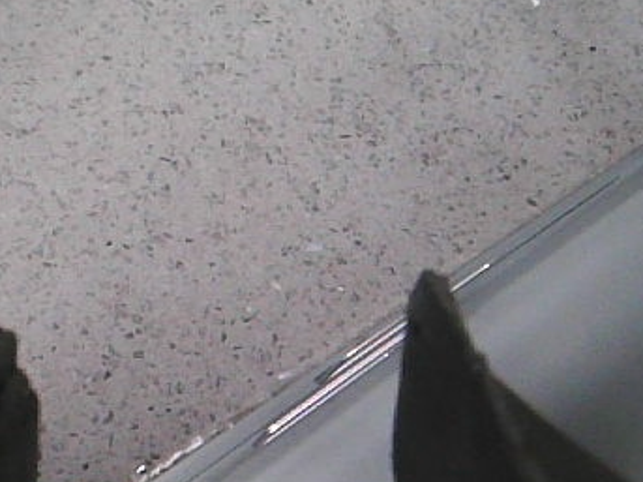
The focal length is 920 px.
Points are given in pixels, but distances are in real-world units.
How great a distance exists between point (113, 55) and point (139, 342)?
0.101 m

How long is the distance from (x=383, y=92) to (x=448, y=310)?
0.218 m

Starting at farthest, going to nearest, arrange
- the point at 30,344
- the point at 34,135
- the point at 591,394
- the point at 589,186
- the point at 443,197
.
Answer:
1. the point at 591,394
2. the point at 589,186
3. the point at 443,197
4. the point at 34,135
5. the point at 30,344

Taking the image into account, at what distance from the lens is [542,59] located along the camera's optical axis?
1.131 feet

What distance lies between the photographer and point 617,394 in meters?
1.081

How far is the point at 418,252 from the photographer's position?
0.303 m

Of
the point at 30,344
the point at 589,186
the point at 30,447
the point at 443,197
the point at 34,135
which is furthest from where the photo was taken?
the point at 589,186

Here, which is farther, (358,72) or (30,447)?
(358,72)

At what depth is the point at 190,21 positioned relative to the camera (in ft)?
1.038

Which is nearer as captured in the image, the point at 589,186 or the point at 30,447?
the point at 30,447

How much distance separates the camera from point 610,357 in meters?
1.095

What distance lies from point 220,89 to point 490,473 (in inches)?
9.09

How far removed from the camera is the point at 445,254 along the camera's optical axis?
30.4cm

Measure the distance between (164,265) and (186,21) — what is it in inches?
3.62

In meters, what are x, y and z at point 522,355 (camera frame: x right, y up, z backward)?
(0.224, -0.128, -1.072)

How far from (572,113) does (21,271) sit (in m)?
0.200

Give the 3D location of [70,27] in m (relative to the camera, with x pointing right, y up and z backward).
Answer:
(-0.085, 0.073, -0.304)

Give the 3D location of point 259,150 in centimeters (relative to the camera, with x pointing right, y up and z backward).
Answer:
(-2.0, 3.0, -30.3)

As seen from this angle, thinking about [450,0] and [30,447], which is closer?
[30,447]

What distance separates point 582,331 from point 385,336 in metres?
0.827

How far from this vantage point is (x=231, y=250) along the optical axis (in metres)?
0.287

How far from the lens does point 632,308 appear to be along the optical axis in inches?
44.13

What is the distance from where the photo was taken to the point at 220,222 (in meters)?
0.290
